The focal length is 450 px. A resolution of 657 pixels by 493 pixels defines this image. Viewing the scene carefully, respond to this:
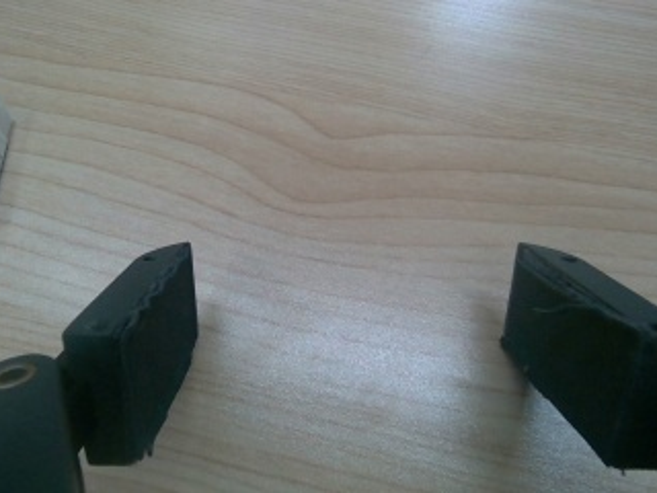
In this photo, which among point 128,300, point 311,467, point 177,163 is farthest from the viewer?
point 177,163

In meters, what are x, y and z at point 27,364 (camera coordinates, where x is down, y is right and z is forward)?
(0.016, -0.041, 0.059)

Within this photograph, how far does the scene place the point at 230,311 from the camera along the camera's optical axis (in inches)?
4.23

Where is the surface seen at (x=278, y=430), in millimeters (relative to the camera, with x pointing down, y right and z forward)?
(39, -11, 95)

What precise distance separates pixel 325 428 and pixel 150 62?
130mm

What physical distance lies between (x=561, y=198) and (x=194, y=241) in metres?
0.101

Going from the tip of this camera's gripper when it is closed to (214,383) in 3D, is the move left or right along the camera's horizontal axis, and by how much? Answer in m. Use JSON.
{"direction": "left", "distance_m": 0.031}

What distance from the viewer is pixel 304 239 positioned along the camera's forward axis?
0.118 m

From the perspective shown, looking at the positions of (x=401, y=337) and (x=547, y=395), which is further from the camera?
(x=401, y=337)

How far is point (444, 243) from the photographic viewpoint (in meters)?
0.118

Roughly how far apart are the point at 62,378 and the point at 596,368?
0.077 meters

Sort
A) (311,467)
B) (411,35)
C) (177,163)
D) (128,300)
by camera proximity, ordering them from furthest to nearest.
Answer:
1. (411,35)
2. (177,163)
3. (311,467)
4. (128,300)

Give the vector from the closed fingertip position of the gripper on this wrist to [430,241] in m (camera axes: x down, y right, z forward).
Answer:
(-0.008, 0.022, 0.006)

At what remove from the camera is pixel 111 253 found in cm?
11.4

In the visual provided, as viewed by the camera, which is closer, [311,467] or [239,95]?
[311,467]

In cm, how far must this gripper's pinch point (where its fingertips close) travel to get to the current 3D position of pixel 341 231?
1.2

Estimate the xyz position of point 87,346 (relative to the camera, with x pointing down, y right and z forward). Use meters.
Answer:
(0.014, -0.033, 0.060)

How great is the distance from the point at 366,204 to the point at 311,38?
0.073 meters

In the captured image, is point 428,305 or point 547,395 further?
point 428,305

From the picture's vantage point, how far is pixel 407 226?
0.395 ft

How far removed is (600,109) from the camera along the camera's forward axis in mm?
143

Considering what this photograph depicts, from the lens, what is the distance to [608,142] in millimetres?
136

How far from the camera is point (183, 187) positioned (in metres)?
0.124

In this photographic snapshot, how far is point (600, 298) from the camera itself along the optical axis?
68mm

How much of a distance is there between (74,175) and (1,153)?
0.077 ft

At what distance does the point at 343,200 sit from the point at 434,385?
0.175 feet

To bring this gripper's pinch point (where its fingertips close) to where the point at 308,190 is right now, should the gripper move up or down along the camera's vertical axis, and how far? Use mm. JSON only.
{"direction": "up", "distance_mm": 22}
